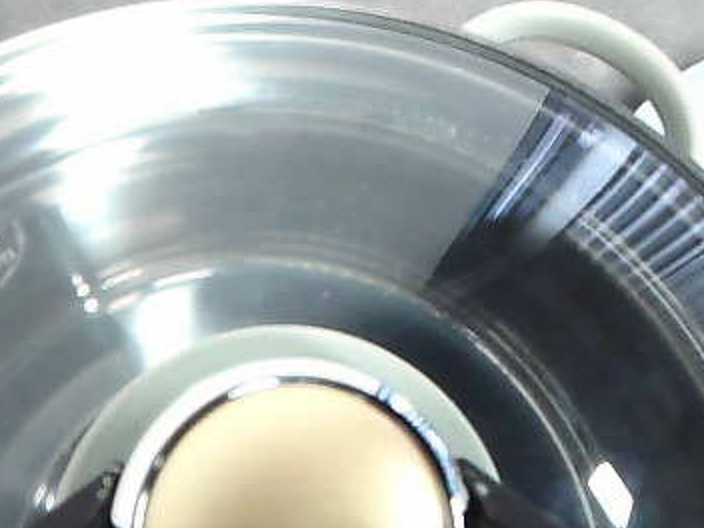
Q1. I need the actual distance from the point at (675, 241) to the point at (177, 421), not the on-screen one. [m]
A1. 0.135m.

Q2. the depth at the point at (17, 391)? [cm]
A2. 20.5cm.

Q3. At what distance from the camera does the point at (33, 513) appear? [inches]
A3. 8.0in.

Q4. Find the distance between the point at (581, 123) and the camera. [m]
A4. 0.206m.

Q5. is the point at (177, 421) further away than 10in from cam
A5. No.

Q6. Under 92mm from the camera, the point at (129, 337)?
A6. No.

